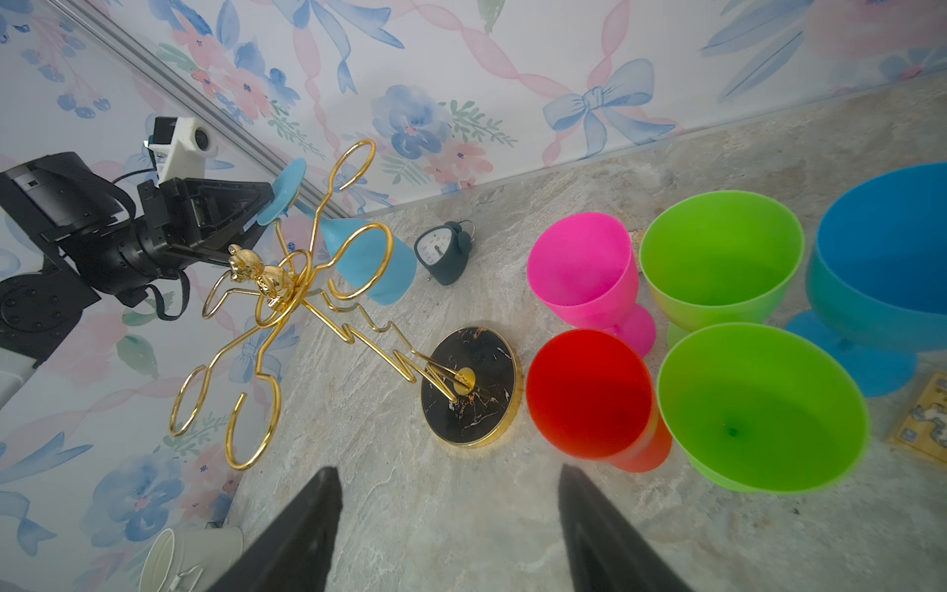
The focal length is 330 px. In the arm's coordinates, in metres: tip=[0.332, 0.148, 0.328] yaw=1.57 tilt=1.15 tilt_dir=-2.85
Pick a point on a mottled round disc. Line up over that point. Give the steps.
Mottled round disc: pixel (468, 422)
Where the gripper would land: (628, 517)
Gap right in the picture ~ -0.159 m
Gap up in the picture ~ 0.103 m
Picture right, in the arm's axes = (cos(yaw), sin(yaw)) = (cos(1.57), sin(1.57)) = (0.001, 1.000)
Picture up, in the arm's axes = (-sin(yaw), cos(yaw)) = (-1.000, 0.001)
Move = gap right * picture right + gap up * picture up = -0.159 * (0.001, 1.000) + 0.103 * (-1.000, 0.001) = (-0.103, -0.159) m
Goal = tip + move = (0.332, 0.148) + (-0.103, -0.159) = (0.229, -0.011) m
Distance to move = sqrt((-0.103)**2 + (-0.159)**2) = 0.189 m
Lined up before the move (within 0.02 m)? 0.189 >= 0.02, so no
